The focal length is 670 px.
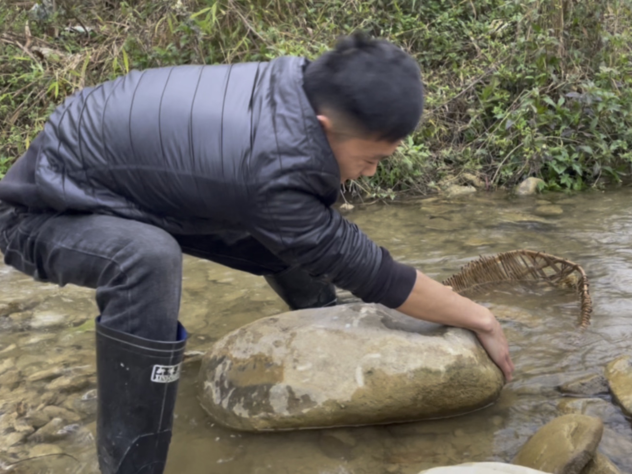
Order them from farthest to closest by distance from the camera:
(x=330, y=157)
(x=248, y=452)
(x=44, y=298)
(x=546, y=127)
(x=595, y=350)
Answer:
(x=546, y=127) → (x=44, y=298) → (x=595, y=350) → (x=248, y=452) → (x=330, y=157)

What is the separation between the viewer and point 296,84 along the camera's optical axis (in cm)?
180

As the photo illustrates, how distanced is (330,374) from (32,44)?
17.7 feet

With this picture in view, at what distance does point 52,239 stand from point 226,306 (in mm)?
1430

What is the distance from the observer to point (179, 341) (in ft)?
6.04

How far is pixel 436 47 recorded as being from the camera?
6295mm

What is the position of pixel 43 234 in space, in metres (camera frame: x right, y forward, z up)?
(-0.78, 1.95, 0.01)

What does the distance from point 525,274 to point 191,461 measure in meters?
1.90

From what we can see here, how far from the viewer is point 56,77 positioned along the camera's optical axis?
5750 millimetres

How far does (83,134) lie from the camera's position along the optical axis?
193cm

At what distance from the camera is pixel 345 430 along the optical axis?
2254mm

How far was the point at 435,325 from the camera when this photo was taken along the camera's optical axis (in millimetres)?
2417

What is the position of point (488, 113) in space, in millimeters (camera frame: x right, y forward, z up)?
(1474, 5701, 1049)

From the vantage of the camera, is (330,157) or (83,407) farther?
(83,407)

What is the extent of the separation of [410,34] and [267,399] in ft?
16.2

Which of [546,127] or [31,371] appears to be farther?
[546,127]

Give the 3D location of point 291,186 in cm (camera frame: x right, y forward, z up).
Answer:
(-6, 172, 13)

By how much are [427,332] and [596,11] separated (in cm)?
447

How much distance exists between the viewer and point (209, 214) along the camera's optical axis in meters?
1.91

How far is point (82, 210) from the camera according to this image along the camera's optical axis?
1.91 m

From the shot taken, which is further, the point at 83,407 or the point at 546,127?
the point at 546,127

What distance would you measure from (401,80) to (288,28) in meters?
4.44

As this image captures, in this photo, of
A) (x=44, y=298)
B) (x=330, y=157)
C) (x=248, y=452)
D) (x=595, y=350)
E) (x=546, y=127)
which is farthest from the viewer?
(x=546, y=127)
